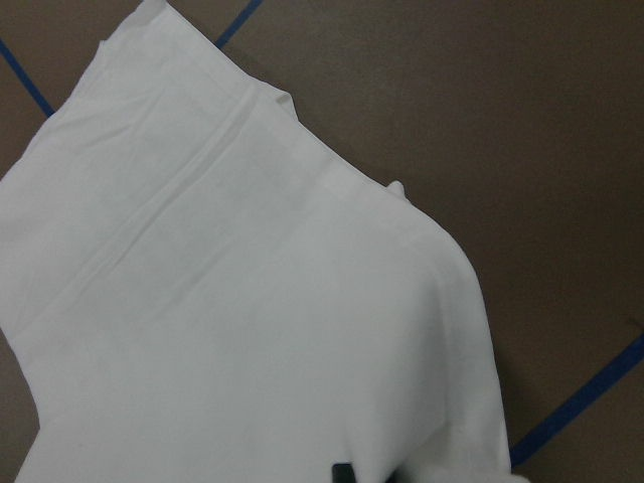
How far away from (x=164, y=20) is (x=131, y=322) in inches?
11.18

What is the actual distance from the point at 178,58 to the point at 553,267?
356mm

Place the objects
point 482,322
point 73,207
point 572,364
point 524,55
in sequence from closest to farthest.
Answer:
point 482,322 → point 572,364 → point 524,55 → point 73,207

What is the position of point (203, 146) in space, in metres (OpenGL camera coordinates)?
(-0.100, 0.078, -0.389)

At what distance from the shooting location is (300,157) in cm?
35.8

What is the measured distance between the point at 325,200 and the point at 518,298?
14.3 cm

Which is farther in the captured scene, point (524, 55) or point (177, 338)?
point (177, 338)

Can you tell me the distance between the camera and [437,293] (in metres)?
0.26

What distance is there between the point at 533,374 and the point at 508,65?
20.7 cm

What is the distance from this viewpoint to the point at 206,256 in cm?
36.3

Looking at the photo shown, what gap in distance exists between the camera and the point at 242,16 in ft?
1.36

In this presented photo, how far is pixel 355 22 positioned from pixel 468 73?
10.3 cm

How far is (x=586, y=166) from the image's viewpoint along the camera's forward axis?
293mm

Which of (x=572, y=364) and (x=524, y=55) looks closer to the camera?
(x=572, y=364)

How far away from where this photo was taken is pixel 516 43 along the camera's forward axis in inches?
12.74

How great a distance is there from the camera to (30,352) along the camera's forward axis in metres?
0.42

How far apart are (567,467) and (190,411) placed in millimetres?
242

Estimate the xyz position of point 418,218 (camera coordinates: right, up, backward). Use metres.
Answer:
(0.059, 0.013, -0.289)

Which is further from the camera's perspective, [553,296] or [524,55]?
[524,55]

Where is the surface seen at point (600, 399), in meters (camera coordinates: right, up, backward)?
(0.160, -0.092, -0.267)

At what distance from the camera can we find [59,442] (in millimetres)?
387

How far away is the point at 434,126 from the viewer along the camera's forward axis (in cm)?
33.4

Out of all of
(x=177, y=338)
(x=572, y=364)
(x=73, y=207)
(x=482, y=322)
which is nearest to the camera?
(x=482, y=322)
